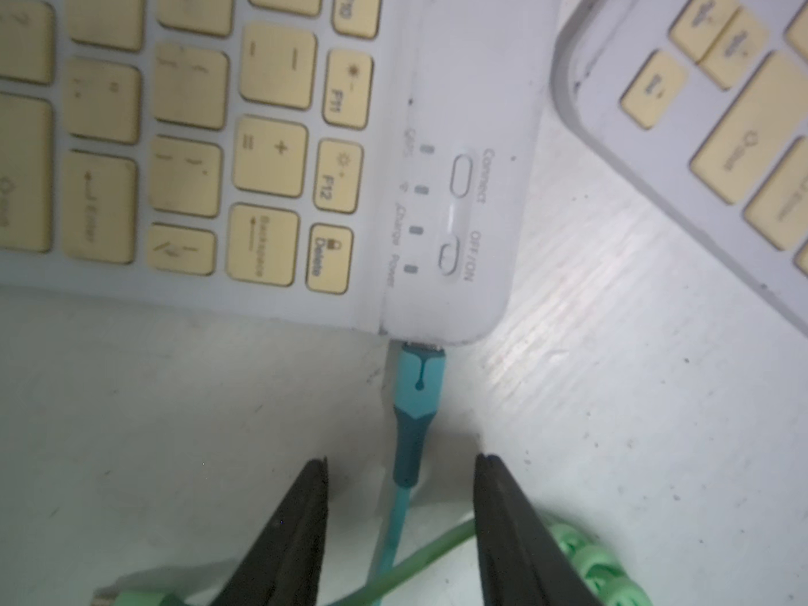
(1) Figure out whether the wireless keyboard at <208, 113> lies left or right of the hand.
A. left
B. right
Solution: A
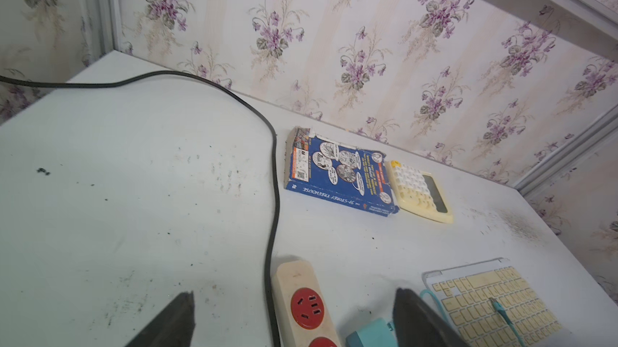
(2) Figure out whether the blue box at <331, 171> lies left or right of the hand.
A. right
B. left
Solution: A
